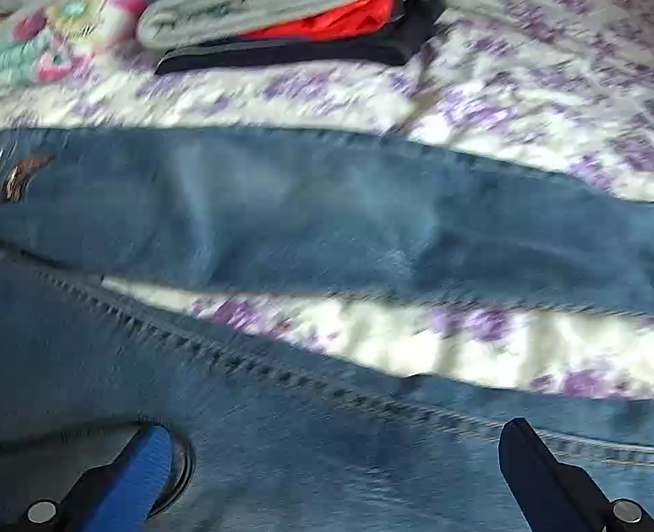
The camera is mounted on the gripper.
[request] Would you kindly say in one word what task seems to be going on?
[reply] Folding
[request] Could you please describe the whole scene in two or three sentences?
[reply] A pair of blue jeans is spread out on white fabric with a purple floral pattern. Behind the jeans is a stack of folded cloth in grey, red and black, with a colourful patterned item at the top left. The two tips of a gripper, one with a blue pad showing, reach in from the bottom corners.
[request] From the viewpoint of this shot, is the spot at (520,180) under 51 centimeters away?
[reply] yes
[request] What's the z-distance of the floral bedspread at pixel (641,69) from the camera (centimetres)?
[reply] The distance from the camera to the floral bedspread at pixel (641,69) is 39.2 centimeters.
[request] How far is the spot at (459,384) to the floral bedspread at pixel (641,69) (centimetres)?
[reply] The distance separating the spot at (459,384) and the floral bedspread at pixel (641,69) is roughly 52.7 centimeters.
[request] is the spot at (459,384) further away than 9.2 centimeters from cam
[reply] yes
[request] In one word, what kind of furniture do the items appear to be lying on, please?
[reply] Bed
